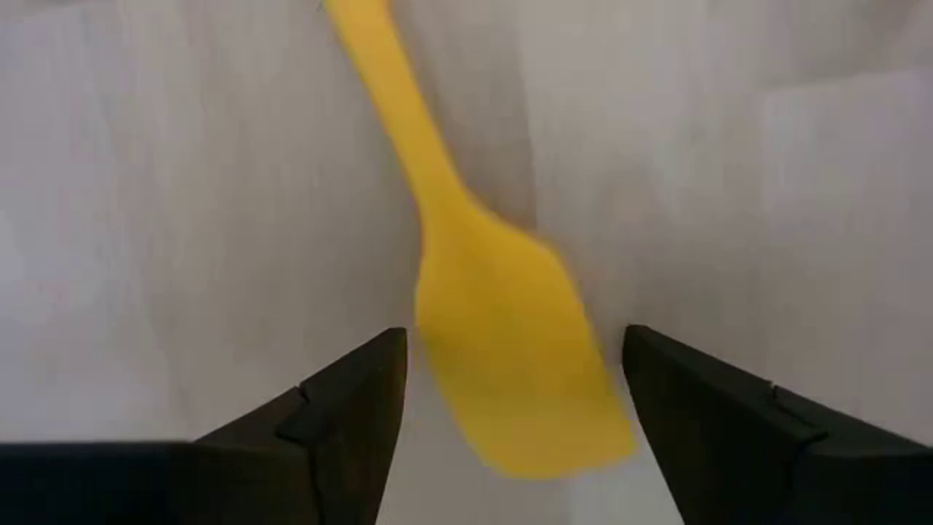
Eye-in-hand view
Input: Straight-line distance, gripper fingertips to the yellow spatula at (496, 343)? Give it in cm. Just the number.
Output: 0.5
